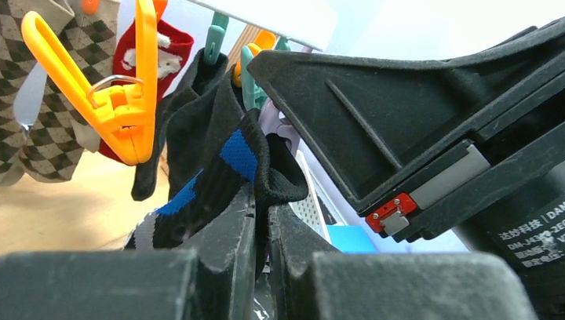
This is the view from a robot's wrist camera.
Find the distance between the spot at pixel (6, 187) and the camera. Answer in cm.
about 49.7 centimeters

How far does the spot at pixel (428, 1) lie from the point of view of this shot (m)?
about 0.772 meters

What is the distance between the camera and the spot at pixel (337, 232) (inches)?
about 32.5 inches

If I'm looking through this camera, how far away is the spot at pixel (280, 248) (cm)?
about 8.1 centimeters

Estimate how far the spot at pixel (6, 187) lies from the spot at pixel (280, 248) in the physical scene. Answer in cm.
about 59.3 centimeters

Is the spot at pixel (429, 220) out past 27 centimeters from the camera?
no

